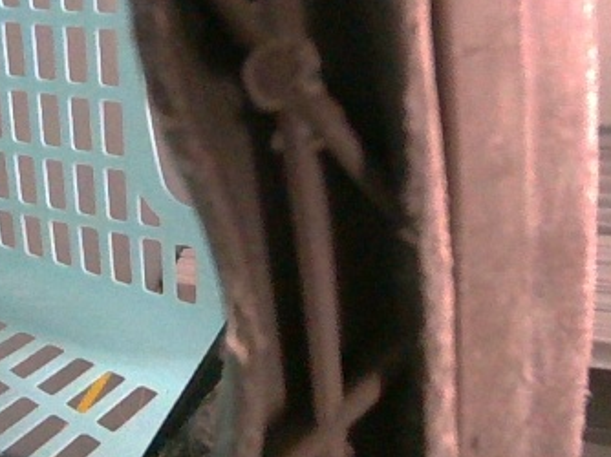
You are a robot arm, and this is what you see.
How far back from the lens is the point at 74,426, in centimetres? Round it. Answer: 26 cm
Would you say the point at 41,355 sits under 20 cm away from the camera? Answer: no
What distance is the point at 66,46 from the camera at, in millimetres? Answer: 276 mm
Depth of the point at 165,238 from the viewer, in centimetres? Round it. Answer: 28 cm
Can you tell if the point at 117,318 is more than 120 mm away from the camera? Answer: yes
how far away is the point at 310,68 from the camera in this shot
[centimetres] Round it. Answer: 8 cm
